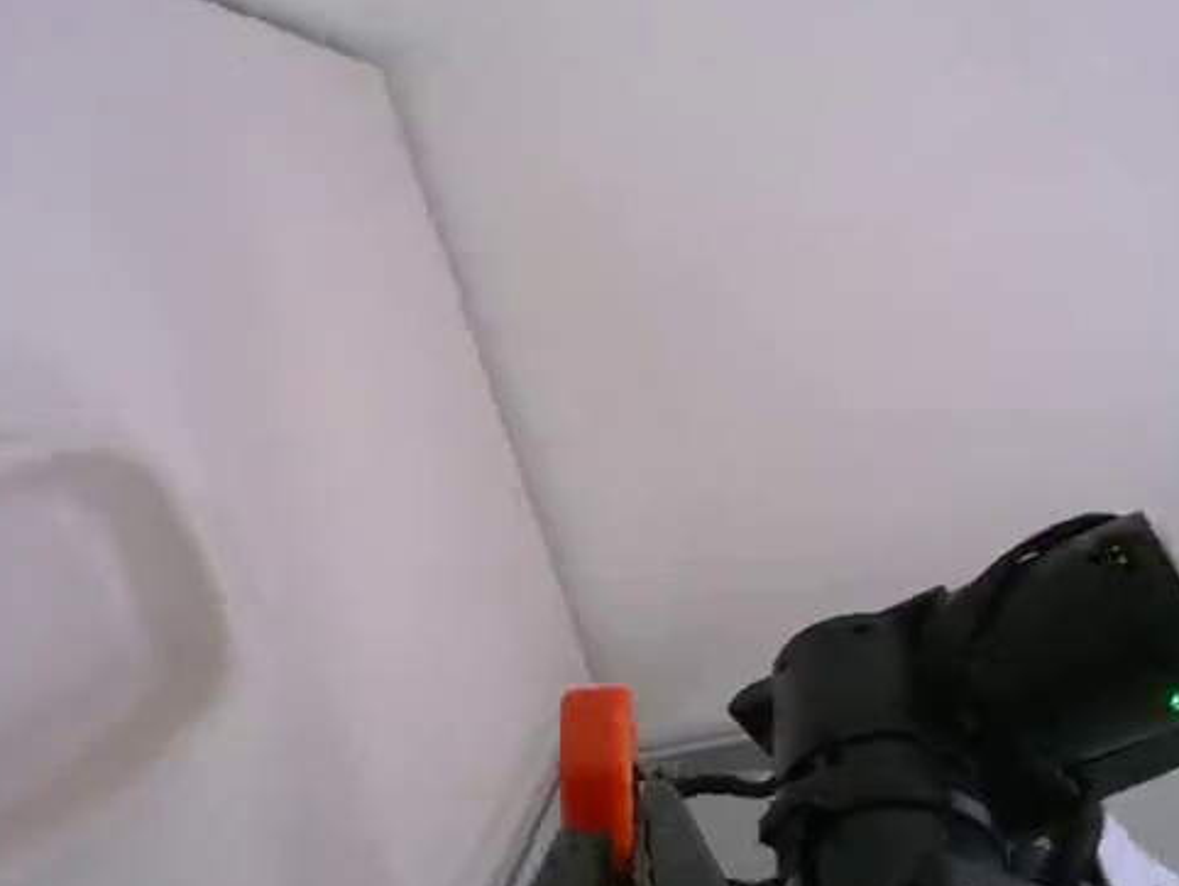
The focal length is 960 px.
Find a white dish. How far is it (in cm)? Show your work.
Position in the image: (25, 640)
Endpoints: (22, 449), (22, 874)
Apparent span = 874 - 449 = 425 px
Physical span ~ 16.4 cm
Distance = focal length * physical span / apparent span = 960 * 16.4 / 425 = 37.0 cm
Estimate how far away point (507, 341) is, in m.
1.001
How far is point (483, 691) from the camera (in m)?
0.804
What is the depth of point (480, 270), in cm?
98.8
